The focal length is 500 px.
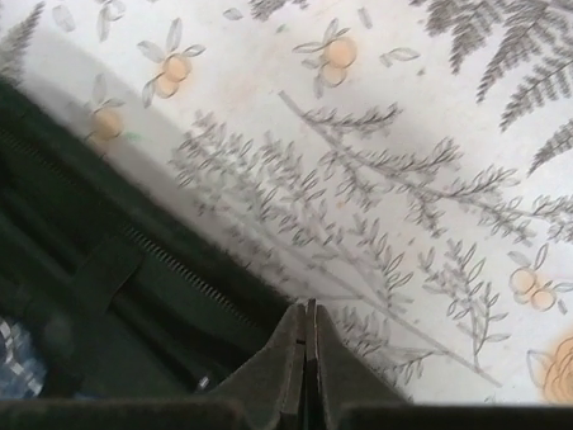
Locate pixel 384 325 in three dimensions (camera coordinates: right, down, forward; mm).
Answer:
(38, 43, 191)

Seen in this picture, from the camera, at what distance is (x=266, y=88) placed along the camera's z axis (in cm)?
18.5

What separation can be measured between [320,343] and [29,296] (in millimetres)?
155

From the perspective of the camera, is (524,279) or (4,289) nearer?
(524,279)

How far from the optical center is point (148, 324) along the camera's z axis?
197 mm

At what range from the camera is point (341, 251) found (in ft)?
0.62

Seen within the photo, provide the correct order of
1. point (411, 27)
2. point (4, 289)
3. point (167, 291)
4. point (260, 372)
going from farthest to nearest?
1. point (4, 289)
2. point (167, 291)
3. point (411, 27)
4. point (260, 372)

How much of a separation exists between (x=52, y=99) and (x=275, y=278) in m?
0.11

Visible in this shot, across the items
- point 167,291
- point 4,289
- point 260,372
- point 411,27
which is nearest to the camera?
point 260,372

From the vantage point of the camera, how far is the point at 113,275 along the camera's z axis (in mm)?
197

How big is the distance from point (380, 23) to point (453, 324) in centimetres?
11.2

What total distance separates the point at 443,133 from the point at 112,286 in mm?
138

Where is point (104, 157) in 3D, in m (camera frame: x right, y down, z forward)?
(-0.071, -0.022, 0.201)

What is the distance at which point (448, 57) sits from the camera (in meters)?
0.17

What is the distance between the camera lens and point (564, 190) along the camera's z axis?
6.64 inches

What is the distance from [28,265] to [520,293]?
19.3cm

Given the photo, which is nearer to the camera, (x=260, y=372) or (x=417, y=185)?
(x=260, y=372)

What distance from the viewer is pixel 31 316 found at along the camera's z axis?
0.21 metres

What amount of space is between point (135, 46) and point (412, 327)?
0.490 feet

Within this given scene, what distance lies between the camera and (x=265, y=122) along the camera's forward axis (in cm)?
18.7

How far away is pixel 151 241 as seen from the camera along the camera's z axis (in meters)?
0.19

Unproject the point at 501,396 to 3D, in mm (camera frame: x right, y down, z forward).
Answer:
(84, 70, 184)

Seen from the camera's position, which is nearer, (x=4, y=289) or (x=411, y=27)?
(x=411, y=27)
